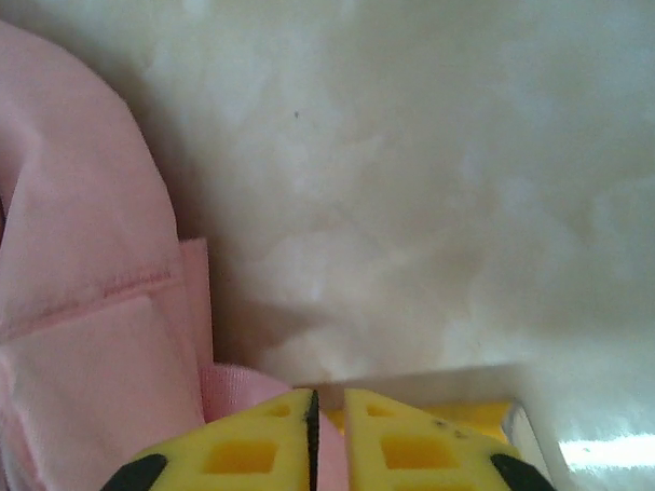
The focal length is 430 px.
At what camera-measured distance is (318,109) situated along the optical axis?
11.8cm

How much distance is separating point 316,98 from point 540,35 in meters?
0.056

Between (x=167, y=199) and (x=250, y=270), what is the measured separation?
0.124ft

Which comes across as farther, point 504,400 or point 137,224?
point 137,224

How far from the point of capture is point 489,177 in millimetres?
97

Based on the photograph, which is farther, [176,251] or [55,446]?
[176,251]

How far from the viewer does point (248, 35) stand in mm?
125

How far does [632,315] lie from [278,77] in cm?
10.6

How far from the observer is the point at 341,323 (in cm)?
13.2

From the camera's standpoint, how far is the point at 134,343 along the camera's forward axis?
0.386 feet

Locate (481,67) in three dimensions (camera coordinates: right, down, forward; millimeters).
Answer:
(33, -39, 92)

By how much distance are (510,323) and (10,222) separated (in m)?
0.140

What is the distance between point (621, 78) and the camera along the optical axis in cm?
7.9

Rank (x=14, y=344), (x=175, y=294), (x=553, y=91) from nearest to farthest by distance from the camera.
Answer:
1. (x=553, y=91)
2. (x=14, y=344)
3. (x=175, y=294)

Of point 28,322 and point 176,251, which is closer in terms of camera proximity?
point 28,322

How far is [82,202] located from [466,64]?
113 mm

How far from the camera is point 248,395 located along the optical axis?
0.136 meters

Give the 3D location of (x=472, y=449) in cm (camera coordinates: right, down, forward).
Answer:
(2.2, 3.1, 6.5)

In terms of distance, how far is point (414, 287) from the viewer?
11.4 centimetres

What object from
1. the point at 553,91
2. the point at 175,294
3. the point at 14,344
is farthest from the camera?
the point at 175,294

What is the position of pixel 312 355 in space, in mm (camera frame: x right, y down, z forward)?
(-5, 37, 142)

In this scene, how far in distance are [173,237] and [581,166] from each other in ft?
0.383

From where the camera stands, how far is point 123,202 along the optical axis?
0.134 meters
